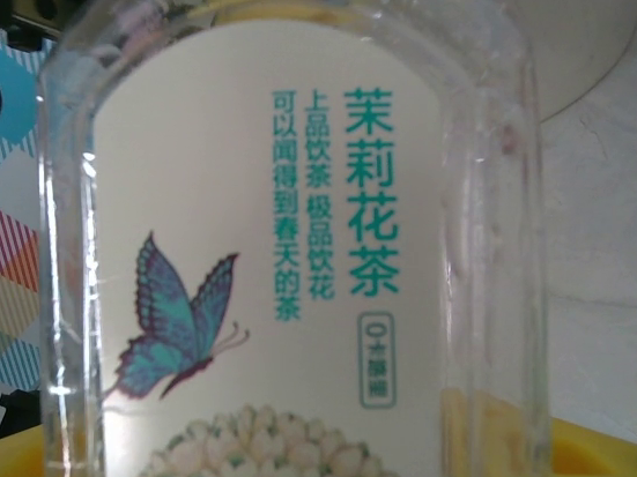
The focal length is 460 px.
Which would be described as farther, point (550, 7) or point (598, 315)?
point (550, 7)

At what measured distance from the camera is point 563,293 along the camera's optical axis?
303mm

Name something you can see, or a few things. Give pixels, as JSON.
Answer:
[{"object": "clear plastic bottle", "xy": [275, 254]}]

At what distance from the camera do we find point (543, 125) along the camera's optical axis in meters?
0.39

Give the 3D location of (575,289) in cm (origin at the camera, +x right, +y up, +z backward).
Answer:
(16.5, -3.3, -30.0)

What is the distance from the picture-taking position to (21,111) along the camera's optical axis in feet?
1.76

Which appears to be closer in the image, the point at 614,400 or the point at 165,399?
the point at 165,399

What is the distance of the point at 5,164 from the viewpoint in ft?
1.82

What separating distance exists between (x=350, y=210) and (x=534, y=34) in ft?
1.15

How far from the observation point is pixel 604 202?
1.055 ft

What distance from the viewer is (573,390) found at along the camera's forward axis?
0.27 m

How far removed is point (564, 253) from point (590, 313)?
0.157 ft

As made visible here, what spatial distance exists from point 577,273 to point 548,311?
3.2 cm

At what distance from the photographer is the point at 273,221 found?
0.05 meters

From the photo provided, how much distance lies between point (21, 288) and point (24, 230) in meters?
0.10

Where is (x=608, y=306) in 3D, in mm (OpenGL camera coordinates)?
(176, -41, -283)

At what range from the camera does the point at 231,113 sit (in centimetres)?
5.3

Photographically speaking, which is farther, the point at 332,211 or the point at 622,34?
the point at 622,34
